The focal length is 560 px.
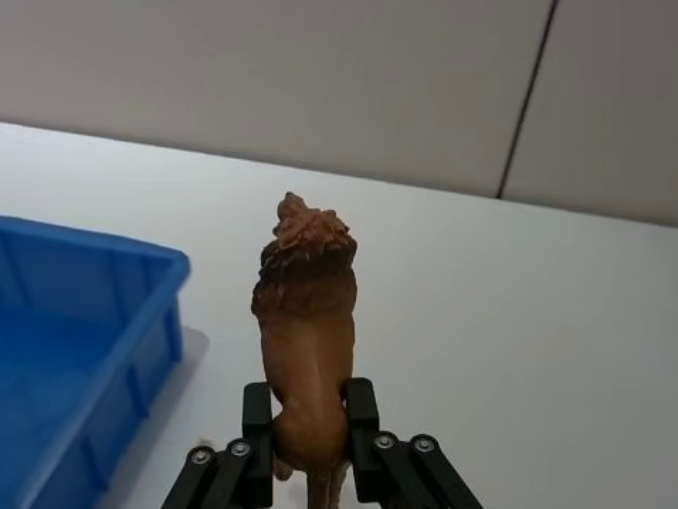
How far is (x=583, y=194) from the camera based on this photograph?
53.0 centimetres

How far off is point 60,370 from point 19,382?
0.079ft

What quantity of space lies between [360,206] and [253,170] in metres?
0.117

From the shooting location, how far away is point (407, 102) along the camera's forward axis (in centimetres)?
51.0

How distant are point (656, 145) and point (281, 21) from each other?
1.104 ft

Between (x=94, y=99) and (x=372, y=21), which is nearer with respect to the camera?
(x=372, y=21)

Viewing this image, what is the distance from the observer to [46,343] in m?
0.348

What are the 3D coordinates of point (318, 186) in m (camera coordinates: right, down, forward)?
(-0.020, -0.065, 0.536)

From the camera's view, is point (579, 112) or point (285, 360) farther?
point (579, 112)

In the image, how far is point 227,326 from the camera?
15.04 inches

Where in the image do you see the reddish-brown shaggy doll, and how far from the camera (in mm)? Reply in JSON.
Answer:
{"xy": [308, 321], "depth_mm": 170}

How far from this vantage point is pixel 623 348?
399mm

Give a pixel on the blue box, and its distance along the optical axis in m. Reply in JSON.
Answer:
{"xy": [26, 247], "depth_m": 0.335}

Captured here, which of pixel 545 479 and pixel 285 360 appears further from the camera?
pixel 545 479

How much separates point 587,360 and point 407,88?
0.884 feet

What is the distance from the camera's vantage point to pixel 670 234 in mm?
515

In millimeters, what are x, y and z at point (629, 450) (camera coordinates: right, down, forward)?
(166, 112, 332)

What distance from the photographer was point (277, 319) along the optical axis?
171 millimetres

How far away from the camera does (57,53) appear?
544 millimetres
